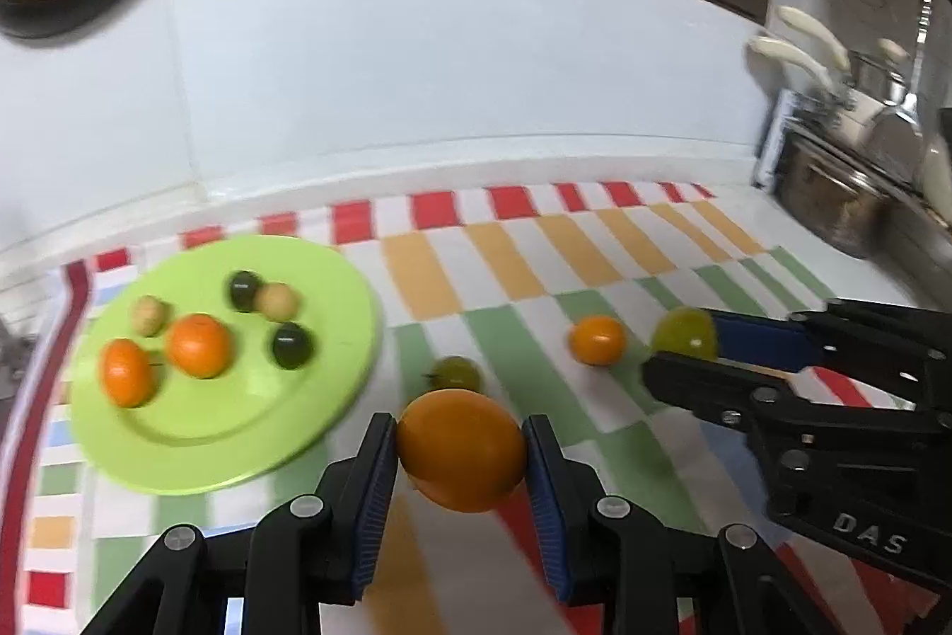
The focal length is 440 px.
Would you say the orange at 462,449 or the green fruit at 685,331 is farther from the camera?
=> The green fruit, I'd say.
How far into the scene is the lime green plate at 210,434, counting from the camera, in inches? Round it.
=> About 8 in from the camera.
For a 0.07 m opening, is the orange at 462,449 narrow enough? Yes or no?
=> Yes
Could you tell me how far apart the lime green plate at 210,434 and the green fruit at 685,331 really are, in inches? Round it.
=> My estimate is 9 in.
